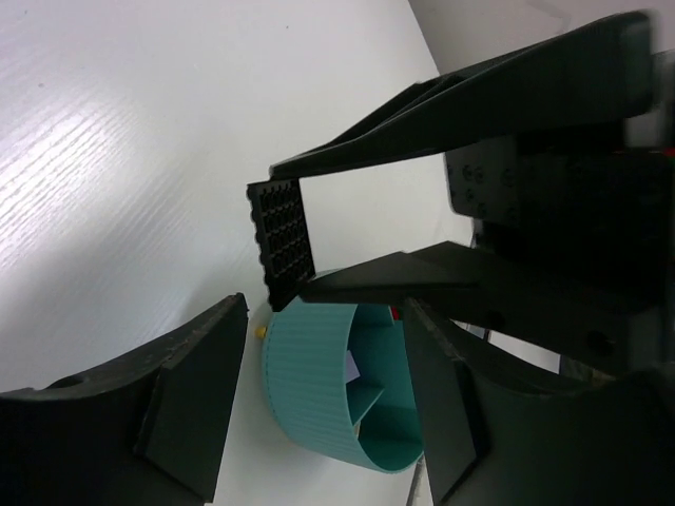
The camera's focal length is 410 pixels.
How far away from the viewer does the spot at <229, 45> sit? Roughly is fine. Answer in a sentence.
The camera is 323 millimetres from the spot at <229, 45>.
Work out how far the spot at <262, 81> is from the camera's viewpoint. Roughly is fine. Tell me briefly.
347 millimetres from the camera.
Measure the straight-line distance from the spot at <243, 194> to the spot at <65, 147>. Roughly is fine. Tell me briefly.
Looks like 121 millimetres.
